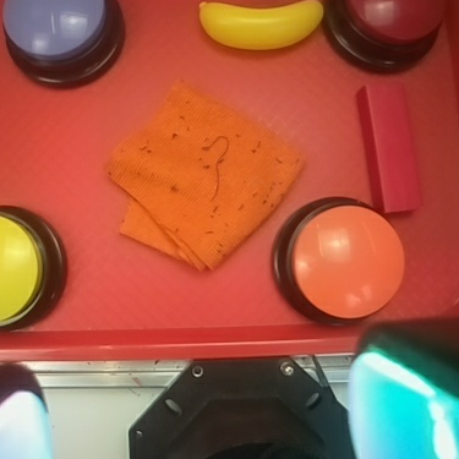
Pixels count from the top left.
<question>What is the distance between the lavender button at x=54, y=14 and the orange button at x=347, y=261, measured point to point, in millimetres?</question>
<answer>267 mm</answer>
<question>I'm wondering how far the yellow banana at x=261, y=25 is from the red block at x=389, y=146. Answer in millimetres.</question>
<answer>127 mm</answer>
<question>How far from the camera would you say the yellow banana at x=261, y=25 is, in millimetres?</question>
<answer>287 mm</answer>
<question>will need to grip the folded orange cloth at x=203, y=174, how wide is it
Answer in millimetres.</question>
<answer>118 mm</answer>
